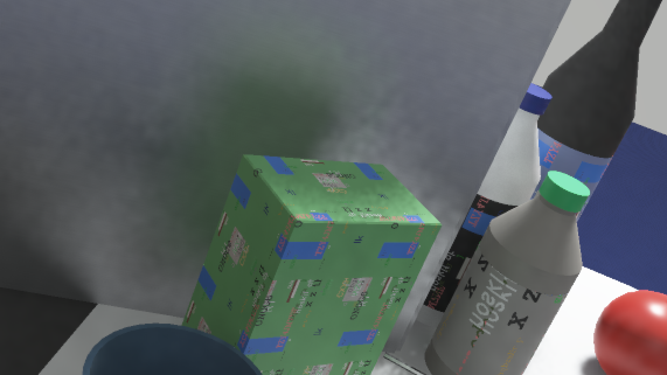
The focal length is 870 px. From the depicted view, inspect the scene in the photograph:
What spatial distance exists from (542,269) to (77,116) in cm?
29.8

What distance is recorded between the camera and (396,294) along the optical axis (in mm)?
462

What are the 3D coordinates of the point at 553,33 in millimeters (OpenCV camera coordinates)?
(133, -93, 521)

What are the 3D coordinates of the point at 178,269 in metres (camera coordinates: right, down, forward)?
(-0.097, 0.051, 0.553)

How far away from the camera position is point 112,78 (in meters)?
0.483

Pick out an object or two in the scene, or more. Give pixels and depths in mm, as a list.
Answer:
- bottle (509, 294): 567 mm

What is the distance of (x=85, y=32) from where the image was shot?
18.38 inches

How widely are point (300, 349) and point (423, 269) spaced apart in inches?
6.41

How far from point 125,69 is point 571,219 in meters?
0.294

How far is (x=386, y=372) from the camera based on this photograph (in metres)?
0.599

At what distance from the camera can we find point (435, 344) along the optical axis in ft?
2.026

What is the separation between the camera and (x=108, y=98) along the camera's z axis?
1.600 feet

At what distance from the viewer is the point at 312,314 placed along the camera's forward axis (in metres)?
0.437

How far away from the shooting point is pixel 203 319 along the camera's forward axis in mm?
462
